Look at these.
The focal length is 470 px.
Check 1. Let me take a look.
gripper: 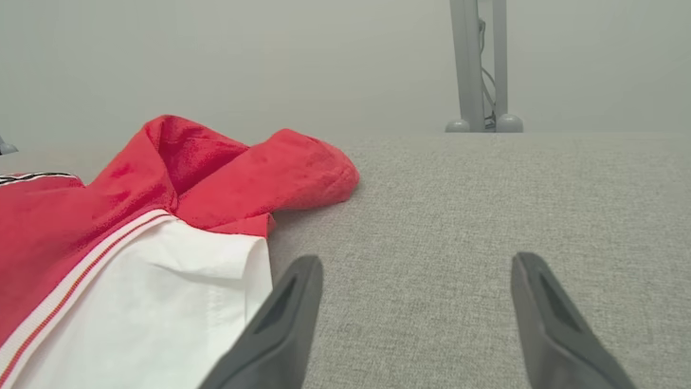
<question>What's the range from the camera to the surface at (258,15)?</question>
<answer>~28.4 in</answer>
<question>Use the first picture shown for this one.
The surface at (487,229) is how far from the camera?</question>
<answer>~10.1 in</answer>
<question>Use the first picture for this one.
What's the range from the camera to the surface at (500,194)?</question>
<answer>~11.3 in</answer>
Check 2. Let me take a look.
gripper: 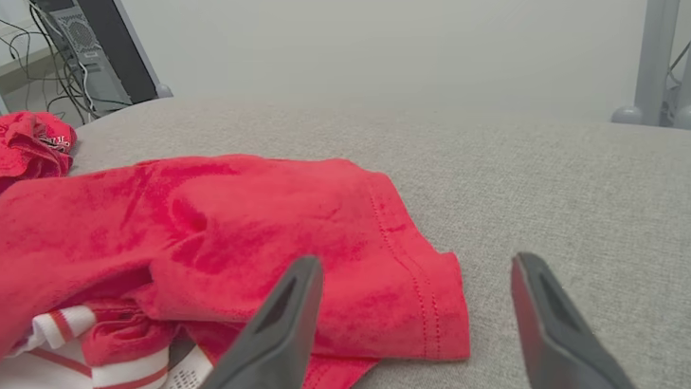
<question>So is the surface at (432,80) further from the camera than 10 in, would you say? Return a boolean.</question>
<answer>True</answer>
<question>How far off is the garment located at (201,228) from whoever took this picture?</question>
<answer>~8.0 in</answer>
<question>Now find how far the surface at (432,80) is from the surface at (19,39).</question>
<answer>~77.7 in</answer>
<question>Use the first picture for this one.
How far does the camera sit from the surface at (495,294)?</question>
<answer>~8.4 in</answer>
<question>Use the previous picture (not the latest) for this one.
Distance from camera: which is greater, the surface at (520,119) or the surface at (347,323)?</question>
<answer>The surface at (520,119)</answer>
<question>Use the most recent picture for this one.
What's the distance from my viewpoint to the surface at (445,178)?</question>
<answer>~11.5 in</answer>
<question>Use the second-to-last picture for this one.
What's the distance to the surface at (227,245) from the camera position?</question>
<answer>~9.3 in</answer>
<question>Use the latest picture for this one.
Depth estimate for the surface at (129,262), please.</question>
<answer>~7.5 in</answer>
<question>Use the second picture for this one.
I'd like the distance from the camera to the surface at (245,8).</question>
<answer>~33.7 in</answer>
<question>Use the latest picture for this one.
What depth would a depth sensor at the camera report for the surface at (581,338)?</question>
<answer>~2.9 in</answer>
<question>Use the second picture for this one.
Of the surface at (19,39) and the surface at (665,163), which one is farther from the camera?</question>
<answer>The surface at (19,39)</answer>
